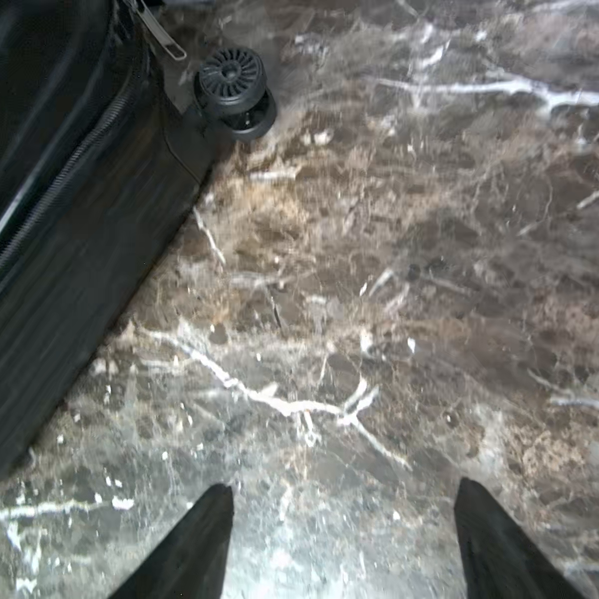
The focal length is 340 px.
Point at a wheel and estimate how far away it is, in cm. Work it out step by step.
Position in the image: (231, 78)
Edge pixels: (228, 48), (231, 115)
Span in the image = sqrt((231 - 228)**2 + (115 - 48)**2) = 67 px
Actual span ~ 5.4 cm
Depth = focal length * actual span / span in the image = 340 * 5.4 / 67 = 27.4 cm
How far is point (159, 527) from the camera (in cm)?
23.2
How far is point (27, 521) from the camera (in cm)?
25.8
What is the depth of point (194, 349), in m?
0.262
